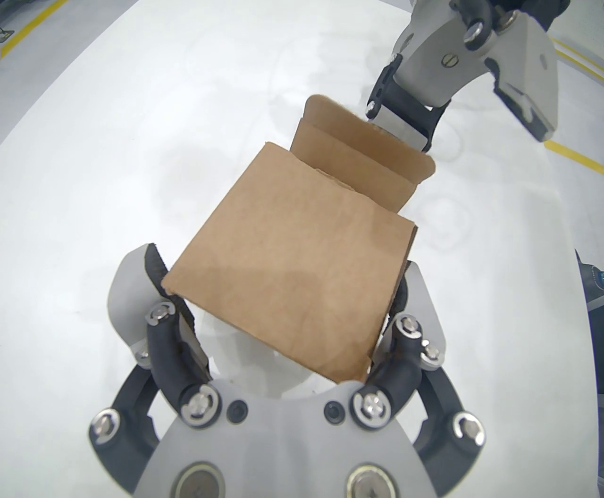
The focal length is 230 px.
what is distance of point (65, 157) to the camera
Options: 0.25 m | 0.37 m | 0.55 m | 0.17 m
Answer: 0.17 m
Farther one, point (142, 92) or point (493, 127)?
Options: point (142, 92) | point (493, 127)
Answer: point (493, 127)
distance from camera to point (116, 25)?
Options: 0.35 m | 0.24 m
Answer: 0.24 m
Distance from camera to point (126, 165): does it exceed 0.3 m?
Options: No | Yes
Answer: No
